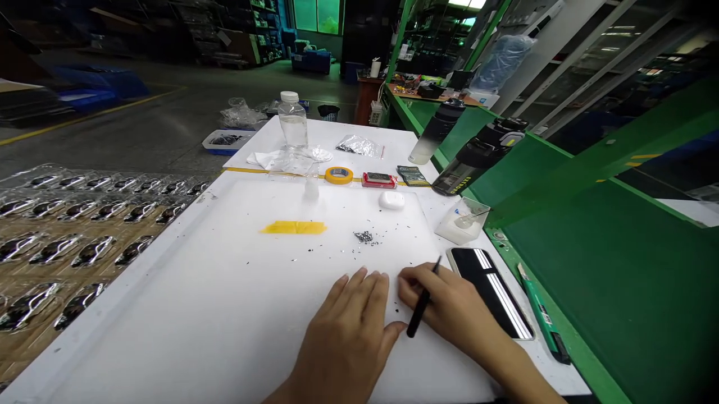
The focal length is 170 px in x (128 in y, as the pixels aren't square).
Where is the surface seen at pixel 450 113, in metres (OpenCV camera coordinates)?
(0.238, -0.286, 0.429)

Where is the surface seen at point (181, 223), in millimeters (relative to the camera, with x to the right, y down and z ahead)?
(-313, 55, 318)

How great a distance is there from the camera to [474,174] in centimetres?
39.6

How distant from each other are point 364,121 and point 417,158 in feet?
4.908

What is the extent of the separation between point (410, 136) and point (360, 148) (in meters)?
0.288

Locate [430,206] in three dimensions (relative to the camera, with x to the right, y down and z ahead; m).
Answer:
(0.184, 0.016, 0.416)

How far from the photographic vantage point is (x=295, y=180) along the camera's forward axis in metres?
0.423

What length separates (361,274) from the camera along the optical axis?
0.247 meters

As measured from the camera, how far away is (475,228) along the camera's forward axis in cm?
33.4

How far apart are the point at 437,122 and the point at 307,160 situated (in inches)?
14.65

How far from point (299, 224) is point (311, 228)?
2.6 cm

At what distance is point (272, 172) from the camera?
0.444 meters

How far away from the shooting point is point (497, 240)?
0.364 meters

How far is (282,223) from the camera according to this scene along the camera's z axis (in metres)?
0.315

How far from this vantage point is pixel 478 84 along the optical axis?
1.419 metres

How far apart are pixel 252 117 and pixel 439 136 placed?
220.9 cm

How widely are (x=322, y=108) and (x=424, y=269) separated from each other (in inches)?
93.52

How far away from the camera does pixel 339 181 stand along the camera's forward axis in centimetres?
44.2
